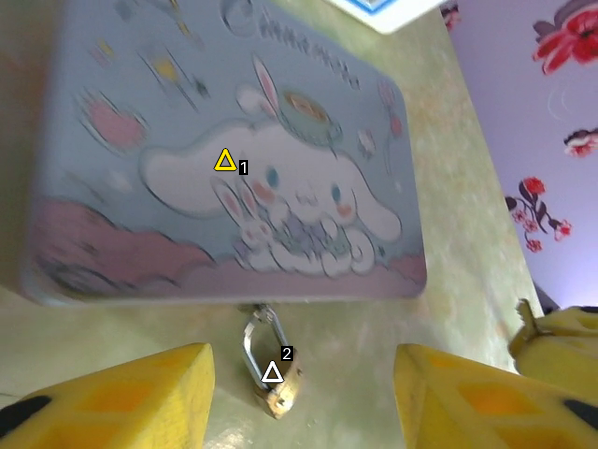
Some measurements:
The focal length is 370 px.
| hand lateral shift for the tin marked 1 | 0.03 m left. |
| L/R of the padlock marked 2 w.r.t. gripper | Left. |
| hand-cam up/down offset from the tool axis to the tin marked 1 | 0.03 m up. |
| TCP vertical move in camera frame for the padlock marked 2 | Down. |
